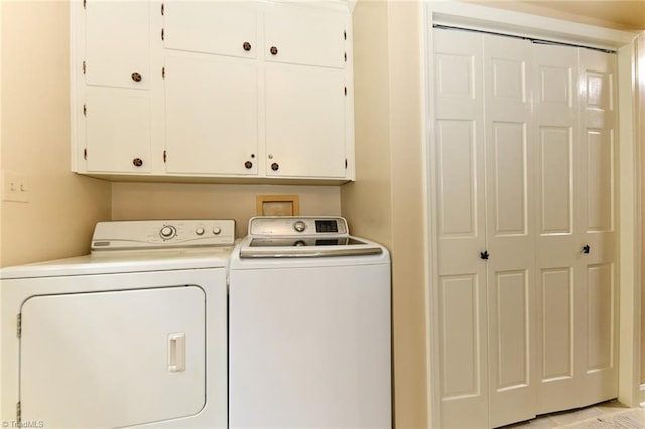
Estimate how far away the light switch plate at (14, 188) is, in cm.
103.7
